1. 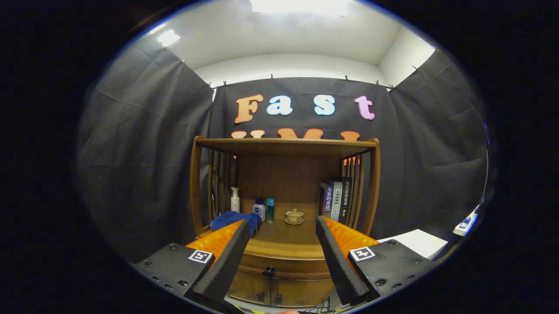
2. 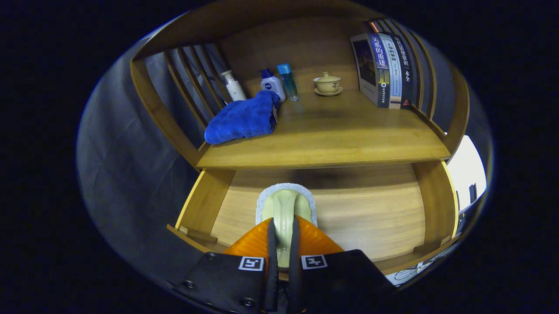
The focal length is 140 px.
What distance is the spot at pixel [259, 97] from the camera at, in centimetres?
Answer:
32.8 cm
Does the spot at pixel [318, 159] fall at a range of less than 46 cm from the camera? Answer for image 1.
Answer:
No
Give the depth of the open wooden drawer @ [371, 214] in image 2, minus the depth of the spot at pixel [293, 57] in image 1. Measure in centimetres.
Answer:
-148.0 cm
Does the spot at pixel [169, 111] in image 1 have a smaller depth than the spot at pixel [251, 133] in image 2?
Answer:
No
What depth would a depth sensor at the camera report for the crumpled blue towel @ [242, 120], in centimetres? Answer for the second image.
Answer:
28.0 cm
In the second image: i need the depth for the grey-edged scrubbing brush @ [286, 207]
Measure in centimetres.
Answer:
13.6 cm
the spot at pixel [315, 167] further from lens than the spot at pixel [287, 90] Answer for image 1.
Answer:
No
